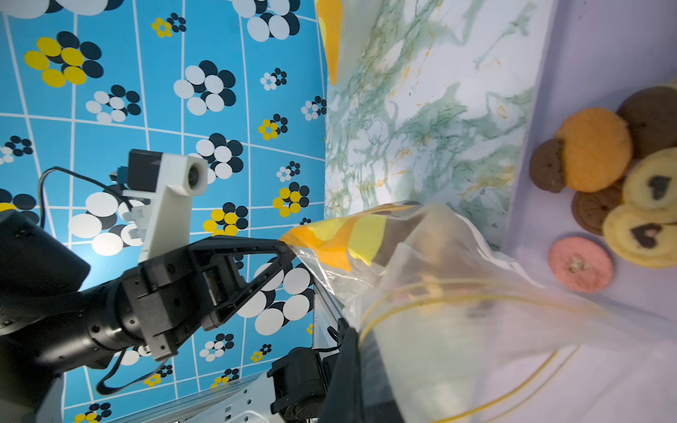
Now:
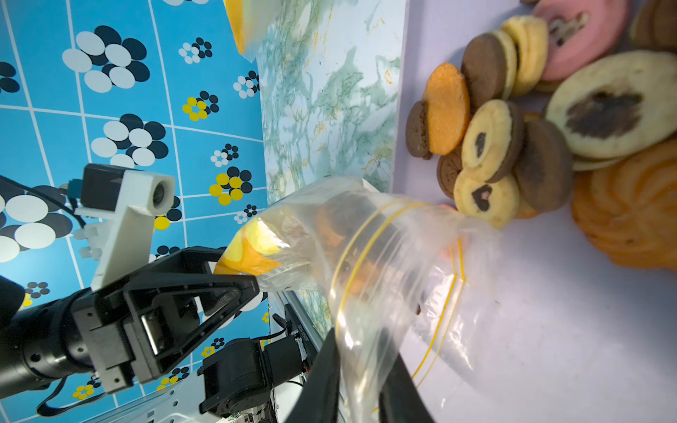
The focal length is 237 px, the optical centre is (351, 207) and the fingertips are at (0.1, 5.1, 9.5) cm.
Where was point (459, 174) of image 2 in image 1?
[613, 210]
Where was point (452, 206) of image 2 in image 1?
[591, 239]
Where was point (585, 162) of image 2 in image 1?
out of view
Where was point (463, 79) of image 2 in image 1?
[626, 125]
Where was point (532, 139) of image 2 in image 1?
out of view
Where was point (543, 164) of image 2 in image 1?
out of view
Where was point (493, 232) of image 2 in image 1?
[658, 268]
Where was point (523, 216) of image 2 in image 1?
out of view
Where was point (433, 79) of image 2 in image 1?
[575, 120]
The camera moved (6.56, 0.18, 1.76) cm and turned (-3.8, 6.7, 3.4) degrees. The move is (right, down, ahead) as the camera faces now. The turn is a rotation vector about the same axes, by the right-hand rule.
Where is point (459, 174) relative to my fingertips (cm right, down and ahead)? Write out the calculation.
Match in image 1: (613, 210)
Lens distortion: small
Corrected for the turn = (613, 210) rotated by (3.8, -6.7, -3.4) degrees = (558, 182)
Parallax in x = 558 - 459 = 99 px
Pixels from centre = 558 - 351 = 207 px
Depth = (focal length × move right - pixels from centre × move ahead) / parallax = (237 × 6.56 - 207 × 1.76) / 99 = (1554.72 - 364.32) / 99 = 1190.4 / 99 = 12.0 cm
Right of the camera = (x - centre x) × depth / focal length = (459 - 351) × 12.0 / 237 = 5.5 cm
Down from the camera = (y - centre y) × depth / focal length = (174 - 207) × 12.0 / 237 = -1.7 cm
Offset = (right, down, depth) - fingertips = (5.5, -1.7, 12.0) - (0.1, 5.1, 9.5) = (5.4, -6.8, 2.5) cm
If I closed now, would that point be between the fingertips? no
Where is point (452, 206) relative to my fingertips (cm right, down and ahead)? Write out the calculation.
Match in image 1: (591, 239)
Lens distortion: small
Corrected for the turn = (591, 239) rotated by (3.8, -6.7, -3.4) degrees = (541, 209)
Parallax in x = 541 - 452 = 89 px
Pixels from centre = 541 - 351 = 190 px
Depth = (focal length × move right - pixels from centre × move ahead) / parallax = (237 × 6.56 - 190 × 1.76) / 89 = (1554.72 - 334.4) / 89 = 1220.32 / 89 = 13.7 cm
Right of the camera = (x - centre x) × depth / focal length = (452 - 351) × 13.7 / 237 = 5.8 cm
Down from the camera = (y - centre y) × depth / focal length = (206 - 207) × 13.7 / 237 = -0.1 cm
Offset = (right, down, depth) - fingertips = (5.8, -0.1, 13.7) - (0.1, 5.1, 9.5) = (5.7, -5.2, 4.2) cm
If I closed now, would that point be between the fingertips? no
